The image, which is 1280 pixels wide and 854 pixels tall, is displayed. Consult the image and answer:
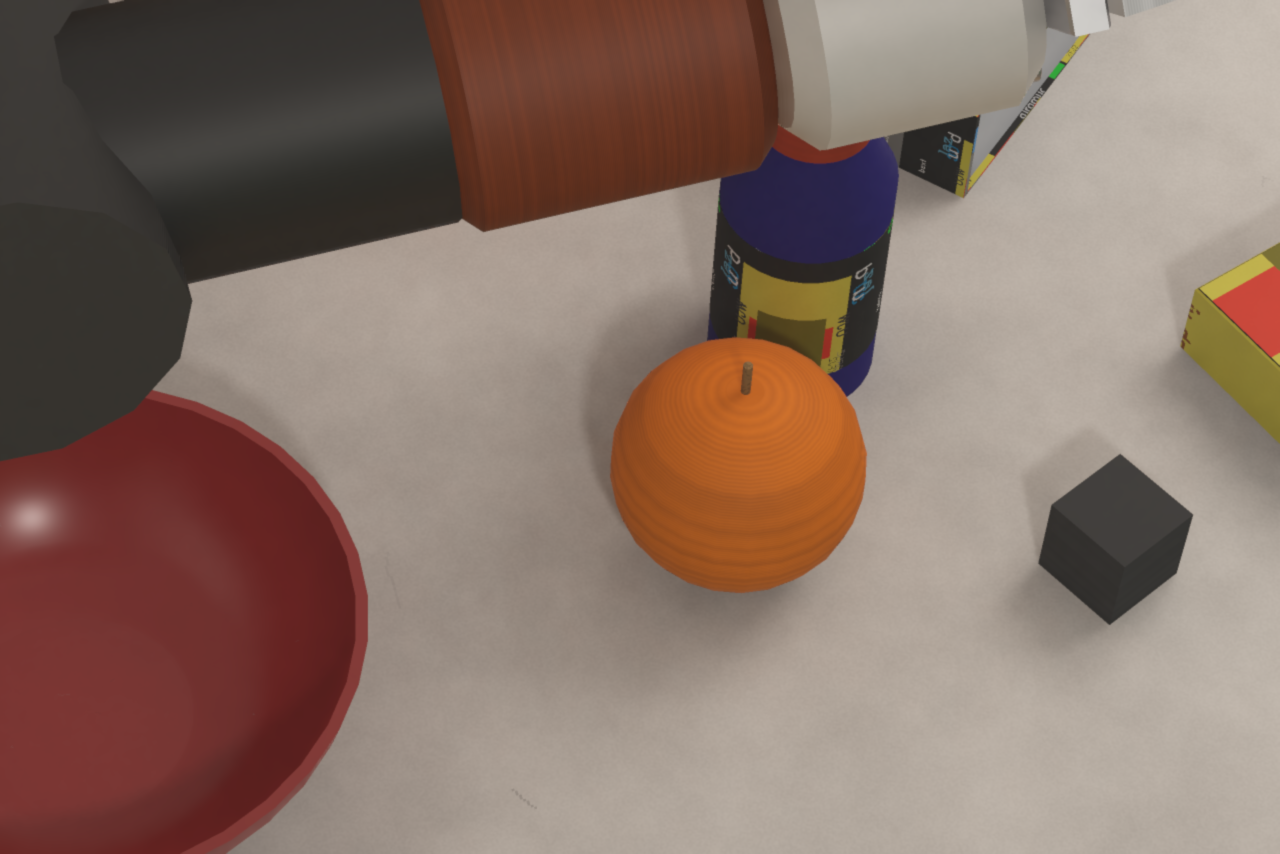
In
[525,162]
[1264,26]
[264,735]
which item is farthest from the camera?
[1264,26]

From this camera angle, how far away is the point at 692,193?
94.3 centimetres

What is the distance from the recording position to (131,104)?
18.29 inches

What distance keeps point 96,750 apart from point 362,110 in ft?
1.251

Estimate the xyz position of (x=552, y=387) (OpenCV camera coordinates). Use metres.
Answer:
(-0.024, -0.011, 0.897)

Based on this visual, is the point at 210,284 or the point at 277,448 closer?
the point at 277,448

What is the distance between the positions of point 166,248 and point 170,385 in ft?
1.434

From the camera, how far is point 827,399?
82.8 centimetres

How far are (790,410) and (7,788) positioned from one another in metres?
0.214

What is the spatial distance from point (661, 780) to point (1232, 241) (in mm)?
247

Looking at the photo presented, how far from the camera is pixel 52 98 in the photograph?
0.461 metres

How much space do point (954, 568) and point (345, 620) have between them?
0.166 m

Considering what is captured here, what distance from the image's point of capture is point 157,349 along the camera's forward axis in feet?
1.561

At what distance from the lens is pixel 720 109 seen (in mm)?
477

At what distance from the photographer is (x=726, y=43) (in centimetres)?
47.3

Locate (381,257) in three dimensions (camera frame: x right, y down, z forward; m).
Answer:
(-0.073, -0.048, 0.924)

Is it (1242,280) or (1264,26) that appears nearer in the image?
(1242,280)

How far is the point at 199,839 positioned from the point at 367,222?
0.341 metres

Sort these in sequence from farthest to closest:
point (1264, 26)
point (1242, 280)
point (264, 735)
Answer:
1. point (1264, 26)
2. point (1242, 280)
3. point (264, 735)

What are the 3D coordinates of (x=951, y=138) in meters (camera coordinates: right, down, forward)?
(0.088, -0.082, 0.932)

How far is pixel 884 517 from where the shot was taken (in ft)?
2.868

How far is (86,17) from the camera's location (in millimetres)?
476

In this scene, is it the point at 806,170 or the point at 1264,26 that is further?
the point at 1264,26
